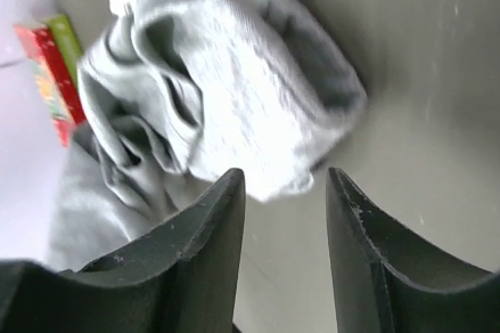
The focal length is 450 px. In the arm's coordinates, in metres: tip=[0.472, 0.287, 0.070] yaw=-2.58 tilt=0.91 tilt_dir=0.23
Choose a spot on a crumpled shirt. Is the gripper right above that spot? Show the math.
Crumpled shirt: pixel (218, 112)
Spot straight below the gripper: (377, 124)
Gap right in the image ≈ -0.084 m
Gap up in the image ≈ -0.031 m (as if seen from straight overhead; perspective puts the point's pixel above the landing spot)
Image right, in the arm's axes = (cos(yaw), sin(yaw)) = (cos(-2.58), sin(-2.58)) = (-0.846, -0.533)
Image up, in the arm's axes = (-sin(yaw), cos(yaw)) = (0.533, -0.846)
Move = gap right × image right + gap up × image up = -0.084 × (-0.846, -0.533) + (-0.031) × (0.533, -0.846) = (0.055, 0.071) m
New position = tip + move = (0.472, 0.287) + (0.055, 0.071) = (0.527, 0.358) m
Length of the move = √(0.055² + 0.071²) = 0.090 m
Lined up (within 0.02 m)? 0.090 ≥ 0.02, so no
